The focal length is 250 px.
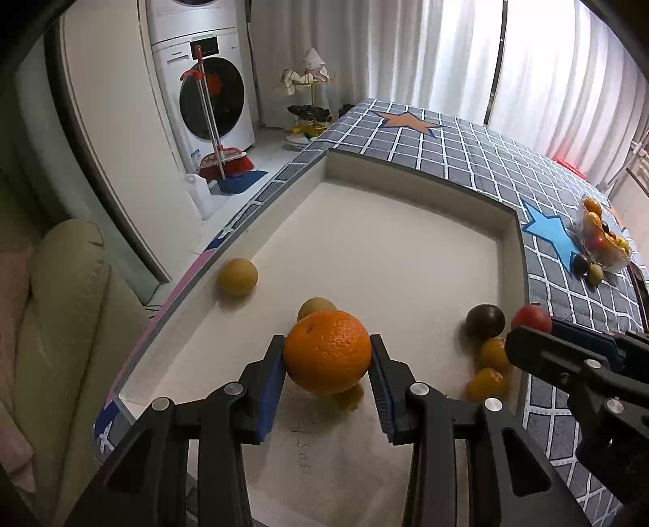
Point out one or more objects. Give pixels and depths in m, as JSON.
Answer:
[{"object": "yellow fruit", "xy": [236, 276], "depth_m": 0.156}, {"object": "cream tray", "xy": [405, 243], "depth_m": 0.204}]

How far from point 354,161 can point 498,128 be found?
5.003ft

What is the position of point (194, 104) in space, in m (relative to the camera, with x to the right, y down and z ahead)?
(-0.627, -0.813, 0.847)

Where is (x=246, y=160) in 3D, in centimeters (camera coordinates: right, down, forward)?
(-38.7, -56.1, 106.3)

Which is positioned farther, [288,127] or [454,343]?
[288,127]

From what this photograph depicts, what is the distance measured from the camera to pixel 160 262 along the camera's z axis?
788 millimetres

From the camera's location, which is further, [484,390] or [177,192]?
[177,192]

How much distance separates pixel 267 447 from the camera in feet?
0.37

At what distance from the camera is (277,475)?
10.3 centimetres

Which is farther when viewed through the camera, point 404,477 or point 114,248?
point 114,248

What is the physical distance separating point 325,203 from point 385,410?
7.83 inches

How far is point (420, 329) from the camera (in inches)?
6.17

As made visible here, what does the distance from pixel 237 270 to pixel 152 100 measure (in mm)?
799

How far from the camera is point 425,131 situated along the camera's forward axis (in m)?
0.38

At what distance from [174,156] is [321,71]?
924 millimetres

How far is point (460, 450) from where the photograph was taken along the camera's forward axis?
0.344 feet

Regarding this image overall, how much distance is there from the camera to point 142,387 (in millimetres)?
113

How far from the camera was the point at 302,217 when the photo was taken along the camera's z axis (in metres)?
0.22
